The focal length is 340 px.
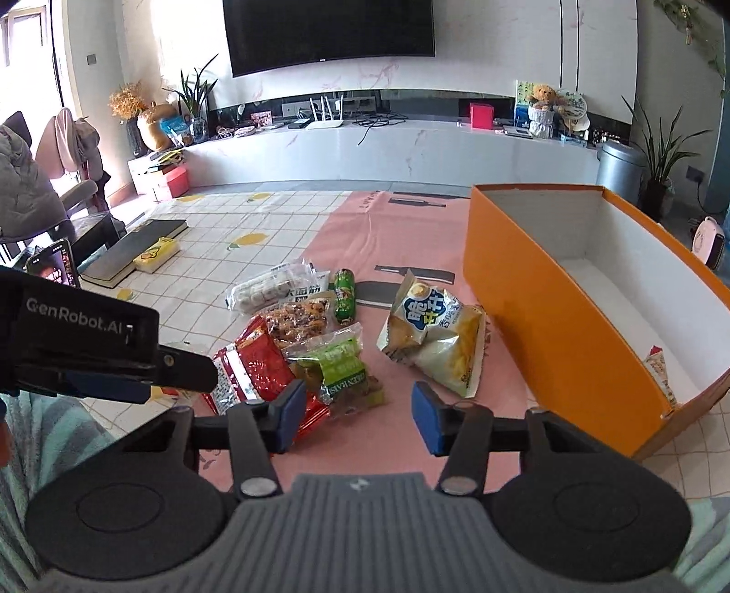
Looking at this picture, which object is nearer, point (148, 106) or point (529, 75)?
point (529, 75)

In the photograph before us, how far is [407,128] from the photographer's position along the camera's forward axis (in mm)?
1536

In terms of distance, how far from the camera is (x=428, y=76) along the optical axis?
1506 millimetres

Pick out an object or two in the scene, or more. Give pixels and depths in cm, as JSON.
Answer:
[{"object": "orange box", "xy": [548, 319], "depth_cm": 23.8}]

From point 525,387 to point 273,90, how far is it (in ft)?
6.976

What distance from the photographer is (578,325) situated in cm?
20.1

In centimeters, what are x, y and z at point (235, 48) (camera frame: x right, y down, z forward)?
(-73.0, -151.8, 148.3)

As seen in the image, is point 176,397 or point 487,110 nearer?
point 176,397

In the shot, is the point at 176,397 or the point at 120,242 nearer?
the point at 176,397

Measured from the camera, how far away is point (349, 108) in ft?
5.639

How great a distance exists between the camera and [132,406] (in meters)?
0.284

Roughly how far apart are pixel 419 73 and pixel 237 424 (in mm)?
1947

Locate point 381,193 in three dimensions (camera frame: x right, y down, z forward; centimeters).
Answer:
(3.9, -21.0, 60.8)

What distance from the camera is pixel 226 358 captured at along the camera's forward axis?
278mm

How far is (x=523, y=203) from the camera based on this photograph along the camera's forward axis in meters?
0.354

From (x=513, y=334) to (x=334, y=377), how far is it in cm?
17.0

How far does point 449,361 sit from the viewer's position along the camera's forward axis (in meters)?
0.275

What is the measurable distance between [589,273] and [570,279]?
0.257 meters
